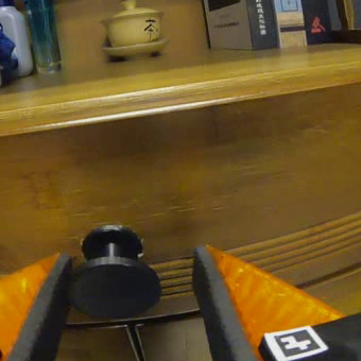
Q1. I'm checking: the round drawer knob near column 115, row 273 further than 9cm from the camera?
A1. Yes

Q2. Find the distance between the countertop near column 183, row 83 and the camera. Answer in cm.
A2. About 16.1cm

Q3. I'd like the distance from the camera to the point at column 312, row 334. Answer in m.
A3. About 0.081m

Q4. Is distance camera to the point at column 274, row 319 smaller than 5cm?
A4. No

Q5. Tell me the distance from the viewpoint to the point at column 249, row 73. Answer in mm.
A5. About 168mm

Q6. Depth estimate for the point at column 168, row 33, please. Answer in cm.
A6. About 47.9cm

